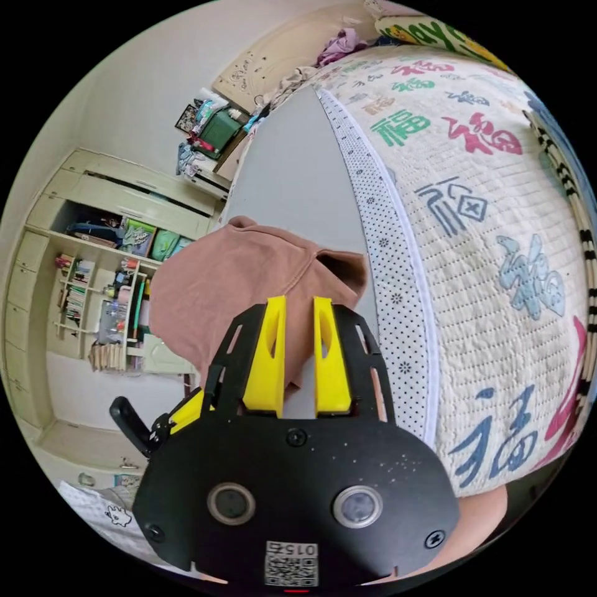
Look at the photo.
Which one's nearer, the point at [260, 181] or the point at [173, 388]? Going with the point at [260, 181].
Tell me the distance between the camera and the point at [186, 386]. Its depth is about 2237 millimetres.
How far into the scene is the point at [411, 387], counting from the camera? Maybe 139 millimetres.
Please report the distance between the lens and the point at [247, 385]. It's 65 millimetres away.
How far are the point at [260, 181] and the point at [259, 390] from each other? That's roughly 590 millimetres.
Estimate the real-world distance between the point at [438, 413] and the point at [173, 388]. They're about 3079 millimetres apart.
